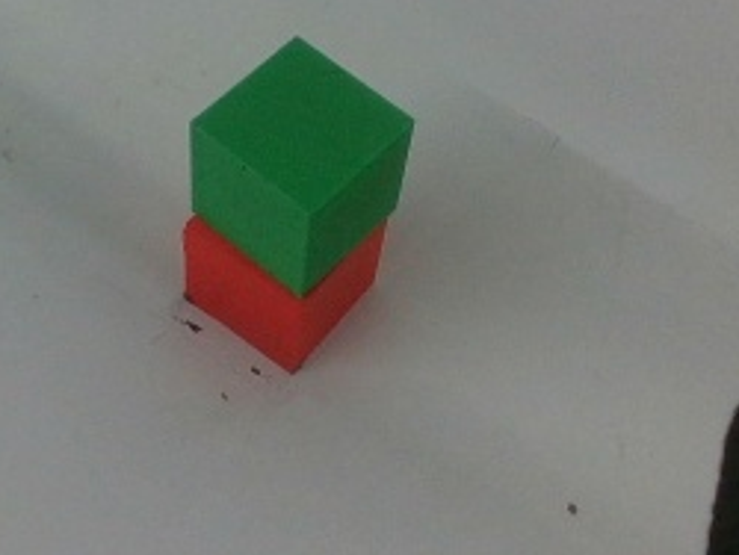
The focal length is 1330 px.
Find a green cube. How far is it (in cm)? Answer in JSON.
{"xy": [300, 140], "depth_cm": 39.7}
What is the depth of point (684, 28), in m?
0.58
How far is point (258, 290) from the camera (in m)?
0.44
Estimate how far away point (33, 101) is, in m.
0.54
